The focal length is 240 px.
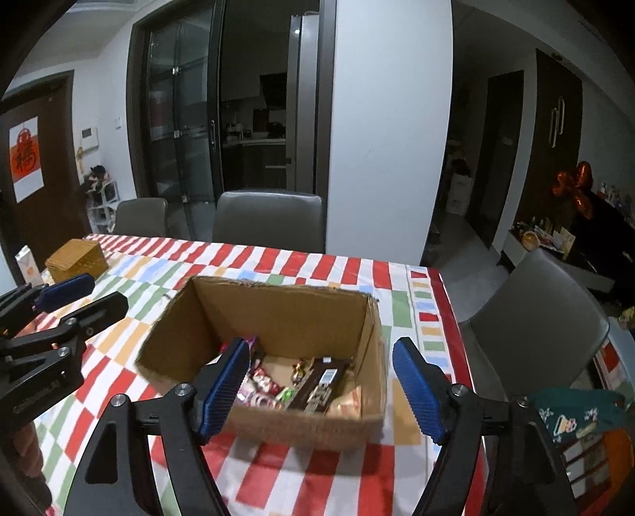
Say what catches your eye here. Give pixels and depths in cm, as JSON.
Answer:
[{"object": "open brown cardboard box", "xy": [277, 329], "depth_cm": 32.0}, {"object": "dark brown cracker packet", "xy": [317, 387], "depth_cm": 27.4}]

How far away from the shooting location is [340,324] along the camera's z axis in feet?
0.989

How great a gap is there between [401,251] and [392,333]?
3.572 ft

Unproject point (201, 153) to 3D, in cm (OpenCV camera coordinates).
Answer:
(-81.5, -82.1, 138.8)

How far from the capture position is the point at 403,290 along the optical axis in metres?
0.517

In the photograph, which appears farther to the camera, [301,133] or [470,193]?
[470,193]

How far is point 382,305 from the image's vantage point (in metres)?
0.479

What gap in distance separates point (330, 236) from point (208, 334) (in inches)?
46.55

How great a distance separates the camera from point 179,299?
25.7 centimetres

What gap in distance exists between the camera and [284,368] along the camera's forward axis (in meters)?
0.344

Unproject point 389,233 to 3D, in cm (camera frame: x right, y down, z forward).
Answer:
(39.4, -23.2, 136.7)

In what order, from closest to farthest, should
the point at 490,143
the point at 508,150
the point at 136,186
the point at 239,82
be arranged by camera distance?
the point at 136,186
the point at 508,150
the point at 490,143
the point at 239,82

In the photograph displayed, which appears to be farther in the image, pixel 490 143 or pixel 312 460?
pixel 490 143

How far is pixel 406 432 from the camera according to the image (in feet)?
0.874

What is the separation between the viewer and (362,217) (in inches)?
52.75

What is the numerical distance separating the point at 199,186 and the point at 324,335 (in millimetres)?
1678

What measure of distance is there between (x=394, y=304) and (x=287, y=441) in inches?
13.38

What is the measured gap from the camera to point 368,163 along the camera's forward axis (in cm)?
115.8
